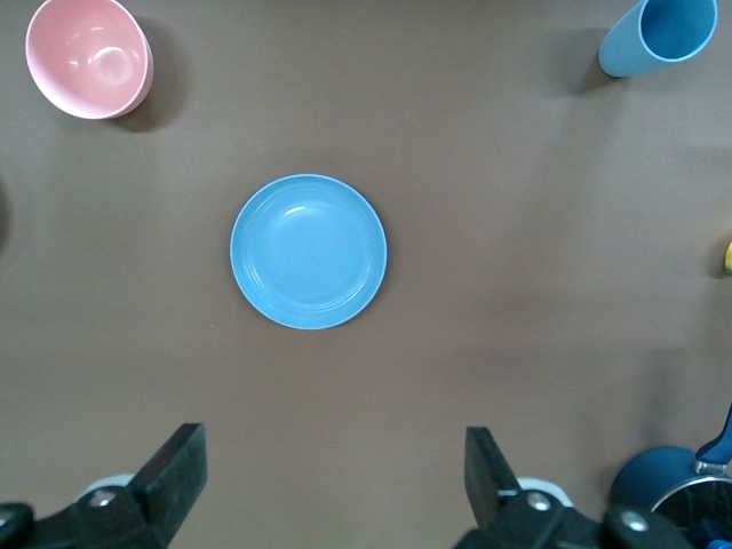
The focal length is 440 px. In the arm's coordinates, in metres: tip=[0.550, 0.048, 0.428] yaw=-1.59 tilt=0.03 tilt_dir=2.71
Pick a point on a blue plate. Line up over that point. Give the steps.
Blue plate: at (309, 240)
Spot straight below the gripper: (361, 276)
Gap right in the picture ≈ -0.067 m
Gap up in the picture ≈ 0.047 m
Picture right, in the arm's axes = (cos(yaw), sin(yaw)) = (cos(-1.59), sin(-1.59)) = (-0.019, -1.000)
Picture up, in the arm's axes = (-sin(yaw), cos(yaw)) = (1.000, -0.019)
Move = gap right × picture right + gap up × picture up = -0.067 × (-0.019, -1.000) + 0.047 × (1.000, -0.019) = (0.048, 0.066) m
New position = tip + move = (0.550, 0.048) + (0.048, 0.066) = (0.598, 0.114) m
Distance to move = √(0.048² + 0.066²) = 0.082 m
Lined up before the move (within 0.02 m)? 0.082 ≥ 0.02, so no
